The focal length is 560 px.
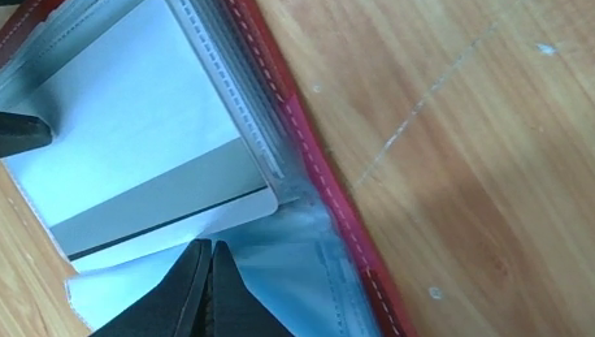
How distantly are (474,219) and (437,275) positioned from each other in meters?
0.02

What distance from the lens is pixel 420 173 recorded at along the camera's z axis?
0.395 feet

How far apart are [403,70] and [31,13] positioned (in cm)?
10.8

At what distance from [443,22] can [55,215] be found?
124 mm

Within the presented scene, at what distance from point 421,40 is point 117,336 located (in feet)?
0.25

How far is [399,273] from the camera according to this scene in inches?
5.16

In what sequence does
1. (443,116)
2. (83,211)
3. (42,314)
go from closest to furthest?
(443,116), (83,211), (42,314)

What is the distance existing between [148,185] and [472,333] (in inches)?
3.36

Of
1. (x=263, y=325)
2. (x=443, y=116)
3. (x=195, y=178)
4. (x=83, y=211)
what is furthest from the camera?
(x=83, y=211)

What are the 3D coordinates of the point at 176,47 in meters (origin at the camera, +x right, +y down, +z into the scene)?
(-0.027, -0.027, 0.124)

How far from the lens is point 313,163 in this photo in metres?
0.13

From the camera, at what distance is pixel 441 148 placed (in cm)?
11.6

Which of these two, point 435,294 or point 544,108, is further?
point 435,294

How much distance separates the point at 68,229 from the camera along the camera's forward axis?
165 mm

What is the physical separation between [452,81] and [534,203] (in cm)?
2.8

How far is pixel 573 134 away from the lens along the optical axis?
10.5 cm

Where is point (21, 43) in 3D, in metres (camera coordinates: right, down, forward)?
(-0.082, -0.037, 0.158)

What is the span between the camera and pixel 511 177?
0.11 metres

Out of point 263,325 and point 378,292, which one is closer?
point 263,325

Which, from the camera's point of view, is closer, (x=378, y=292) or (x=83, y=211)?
(x=378, y=292)

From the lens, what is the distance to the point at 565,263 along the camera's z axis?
0.11 m

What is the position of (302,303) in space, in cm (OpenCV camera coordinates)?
(0.1, 3.2, 13.3)

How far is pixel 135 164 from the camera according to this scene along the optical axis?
143mm
